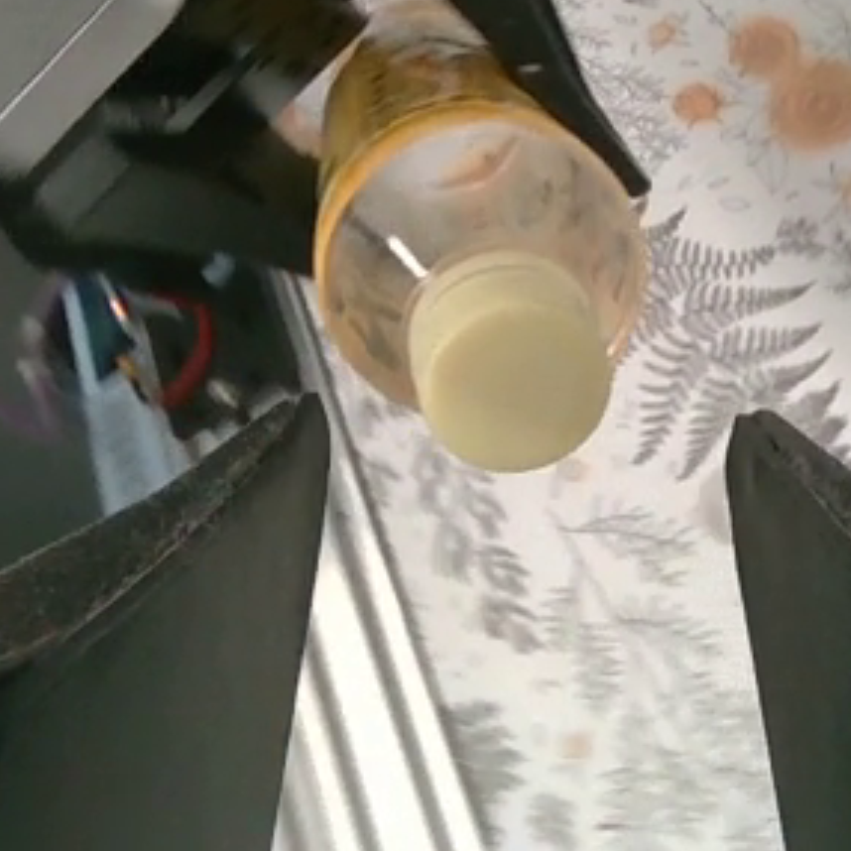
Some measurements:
Prompt: How wide is the pale round bottle cap seen at (510, 361), so I know how far to open the claw, in inches? Tell me briefly.
Response: roughly 1.1 inches

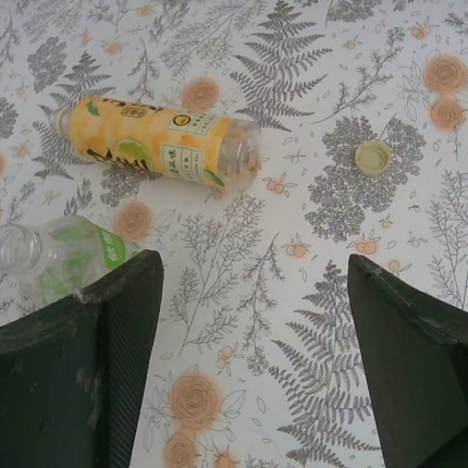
Prompt: How wide is the pale yellow cap seen at (373, 155), so I know how far to open the claw, in inches? Tell me briefly.
Response: roughly 1.2 inches

